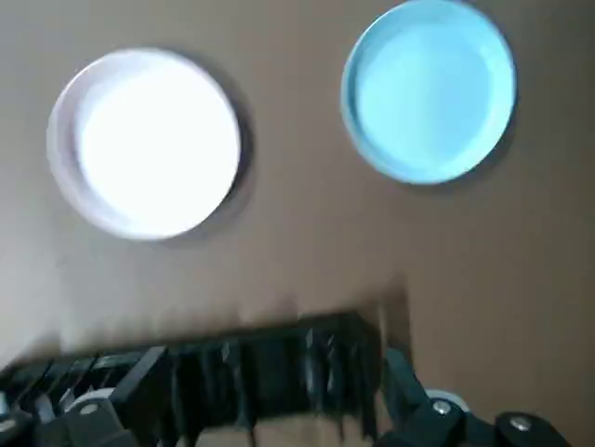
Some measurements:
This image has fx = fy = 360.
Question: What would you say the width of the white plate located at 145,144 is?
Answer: ~190 millimeters.

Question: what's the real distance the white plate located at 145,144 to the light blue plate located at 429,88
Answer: ~309 millimeters.

